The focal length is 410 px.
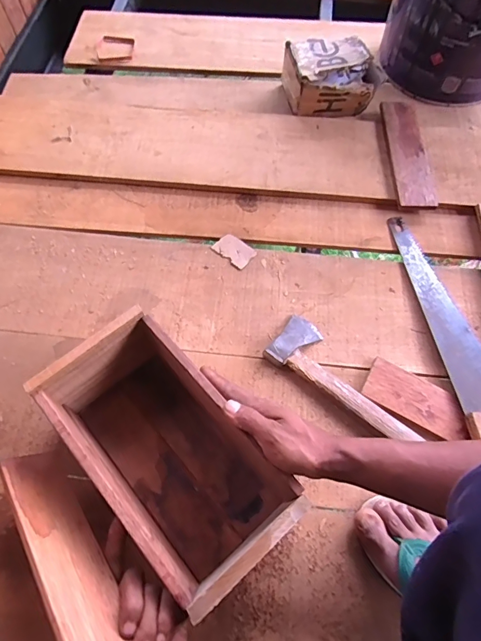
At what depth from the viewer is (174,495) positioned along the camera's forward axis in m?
0.52

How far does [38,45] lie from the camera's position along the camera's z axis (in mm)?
970

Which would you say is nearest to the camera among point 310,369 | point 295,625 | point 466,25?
point 295,625

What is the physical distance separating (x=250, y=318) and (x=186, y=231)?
0.19m

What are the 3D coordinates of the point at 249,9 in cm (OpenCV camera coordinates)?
(2.0, -72.3, 95.8)

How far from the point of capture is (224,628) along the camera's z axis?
1.538 ft

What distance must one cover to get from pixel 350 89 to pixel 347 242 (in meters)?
0.28

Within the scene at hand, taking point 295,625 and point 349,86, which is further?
point 349,86

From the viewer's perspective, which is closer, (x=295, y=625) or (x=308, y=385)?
(x=295, y=625)

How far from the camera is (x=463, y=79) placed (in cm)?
75.9

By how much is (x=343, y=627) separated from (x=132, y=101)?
0.90m

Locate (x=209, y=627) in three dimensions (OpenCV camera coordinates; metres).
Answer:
(-0.036, 0.348, 0.468)

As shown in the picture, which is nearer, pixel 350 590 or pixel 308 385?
pixel 350 590

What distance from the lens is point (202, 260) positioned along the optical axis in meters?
0.67

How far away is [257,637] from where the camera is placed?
1.532 feet

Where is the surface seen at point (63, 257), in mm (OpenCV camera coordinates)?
(-286, -102, 668)

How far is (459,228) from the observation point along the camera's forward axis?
2.290 feet

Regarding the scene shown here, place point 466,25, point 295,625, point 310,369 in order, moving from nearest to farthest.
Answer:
point 295,625 → point 310,369 → point 466,25

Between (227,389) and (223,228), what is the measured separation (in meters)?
0.34

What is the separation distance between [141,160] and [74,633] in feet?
2.20

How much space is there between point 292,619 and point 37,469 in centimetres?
34.1

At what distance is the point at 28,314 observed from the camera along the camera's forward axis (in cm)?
62.6

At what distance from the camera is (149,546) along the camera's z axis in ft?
1.28
